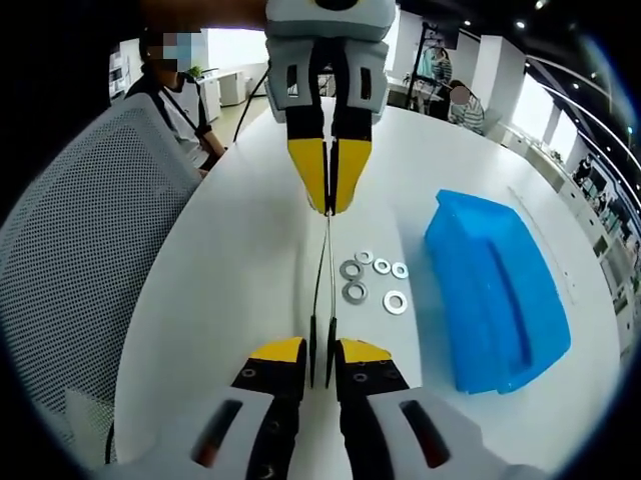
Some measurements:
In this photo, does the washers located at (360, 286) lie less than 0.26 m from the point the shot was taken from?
yes
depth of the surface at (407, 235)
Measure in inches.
I'd estimate 7.7 in.
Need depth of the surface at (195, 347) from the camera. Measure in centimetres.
Maybe 11.4 cm.
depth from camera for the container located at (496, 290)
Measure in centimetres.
Somewhere near 15.4 cm.
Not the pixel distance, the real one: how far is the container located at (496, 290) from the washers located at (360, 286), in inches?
I'd say 5.7 in.
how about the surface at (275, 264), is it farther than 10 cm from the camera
yes
